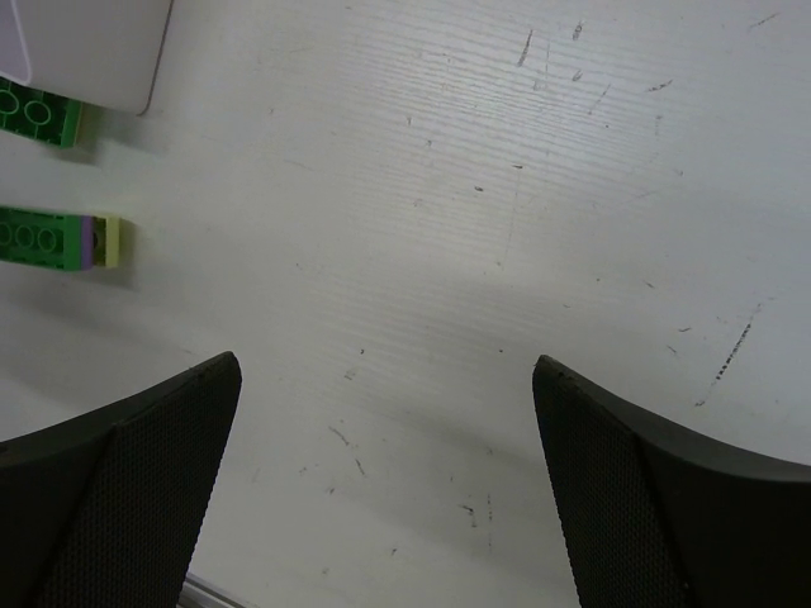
> As seen from the camera, a string stretched from the gripper to the green lego at pixel <34, 114> would run in which direction, left or right?
left
> If the gripper sweeps from the far left of the camera view to the far right, does it pass the green brick at pixel <34, 237> after or before passing its current position?
before
> With scissors working down from the picture's top, which of the green lego at pixel <34, 114> or the green brick at pixel <34, 237> do they reach first?
the green lego
> Mirror this picture across its horizontal midline: is the green lego at pixel <34, 114> now left or right of centre?
left
